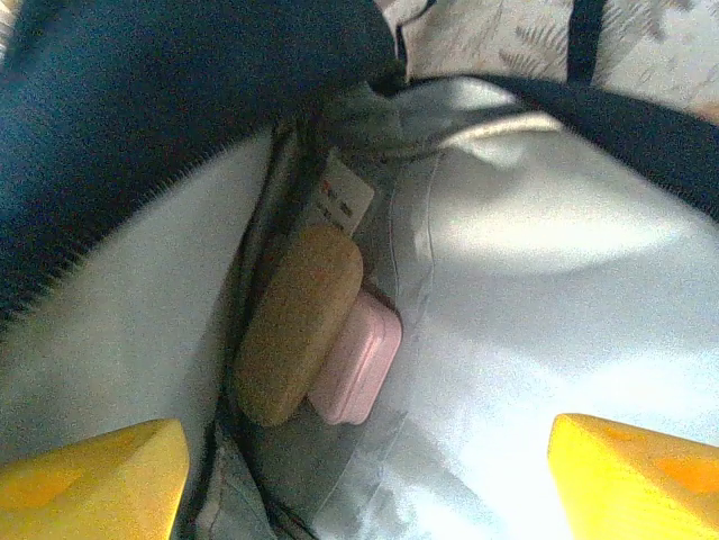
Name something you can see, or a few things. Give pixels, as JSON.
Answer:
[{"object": "white label", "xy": [343, 203]}, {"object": "pink case", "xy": [362, 360]}, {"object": "brown oval case", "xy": [298, 321]}]

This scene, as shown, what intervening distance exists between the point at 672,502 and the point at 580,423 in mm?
24

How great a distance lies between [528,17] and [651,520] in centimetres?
36.9

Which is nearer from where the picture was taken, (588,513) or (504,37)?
(588,513)

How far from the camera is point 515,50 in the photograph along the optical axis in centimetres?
33.8

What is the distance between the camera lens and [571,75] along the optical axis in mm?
298

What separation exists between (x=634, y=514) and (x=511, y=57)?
1.139ft

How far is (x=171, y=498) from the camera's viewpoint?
0.287 feet

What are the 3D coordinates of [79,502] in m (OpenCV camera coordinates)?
(-0.040, 0.033, 0.061)

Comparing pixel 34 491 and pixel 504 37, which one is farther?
pixel 504 37

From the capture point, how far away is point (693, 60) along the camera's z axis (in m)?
0.245

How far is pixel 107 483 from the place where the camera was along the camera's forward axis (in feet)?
0.219

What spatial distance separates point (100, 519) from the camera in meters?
0.065

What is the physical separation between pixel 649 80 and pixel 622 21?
0.170 ft

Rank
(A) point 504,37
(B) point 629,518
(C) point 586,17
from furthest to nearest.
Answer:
(A) point 504,37 > (C) point 586,17 > (B) point 629,518

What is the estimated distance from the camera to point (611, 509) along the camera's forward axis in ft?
0.237

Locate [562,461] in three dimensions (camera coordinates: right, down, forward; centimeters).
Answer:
(4.1, 3.9, 8.9)

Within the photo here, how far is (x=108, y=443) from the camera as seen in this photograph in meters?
0.079
